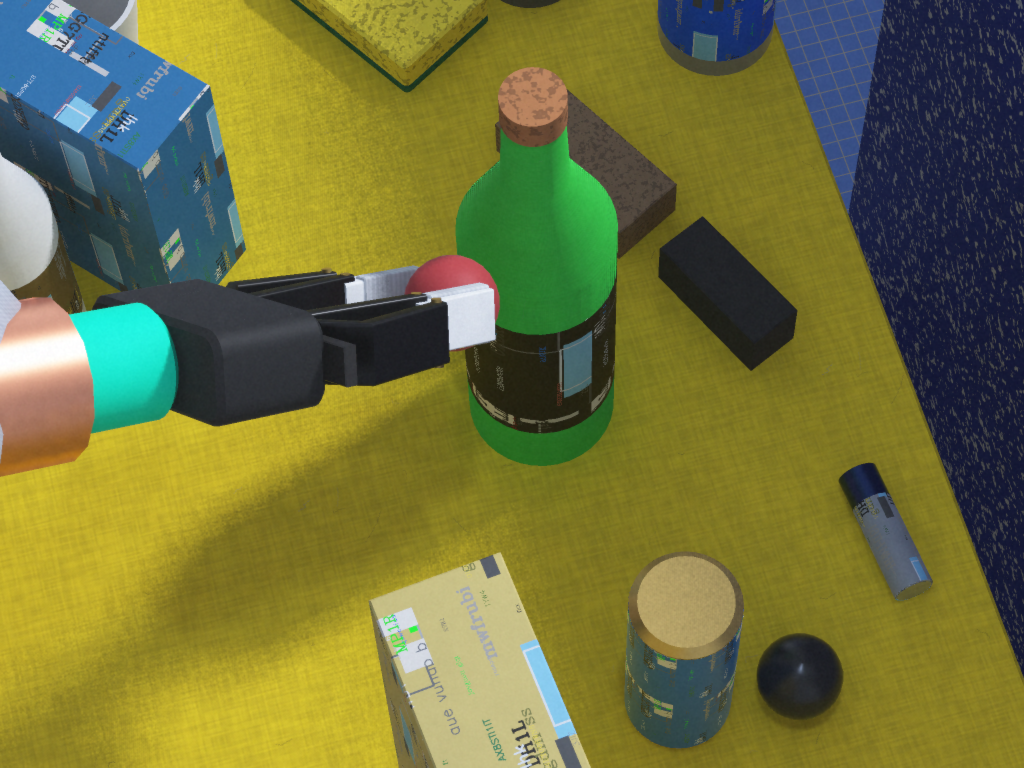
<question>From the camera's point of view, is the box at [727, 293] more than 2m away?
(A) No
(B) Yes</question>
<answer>A</answer>
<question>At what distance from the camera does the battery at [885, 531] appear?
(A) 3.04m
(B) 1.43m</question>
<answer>B</answer>
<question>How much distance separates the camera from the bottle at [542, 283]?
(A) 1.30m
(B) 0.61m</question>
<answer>A</answer>
